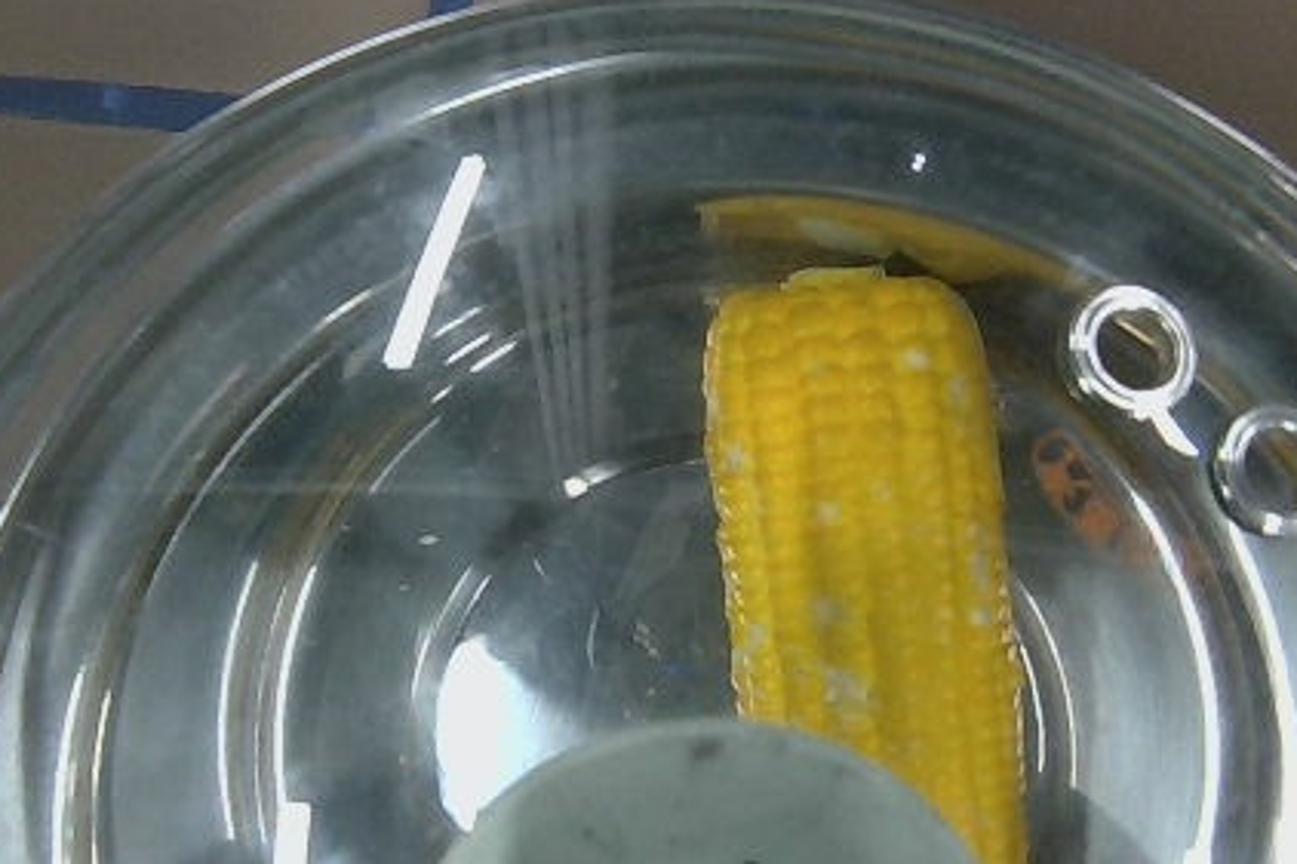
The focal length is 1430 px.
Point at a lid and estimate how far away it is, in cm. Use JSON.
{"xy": [293, 524], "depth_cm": 25.4}
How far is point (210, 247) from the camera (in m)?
0.202
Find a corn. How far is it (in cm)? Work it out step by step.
Pixel: (852, 450)
Opposite edges: (729, 612), (1007, 585)
Span in the image = √((1007 - 729)² + (612 - 585)²) = 279 px
True span ≈ 4.7 cm
Depth = focal length · true span / span in the image = 1430 · 4.7 / 279 = 24.1 cm
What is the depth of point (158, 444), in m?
0.212
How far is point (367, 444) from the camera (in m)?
0.255
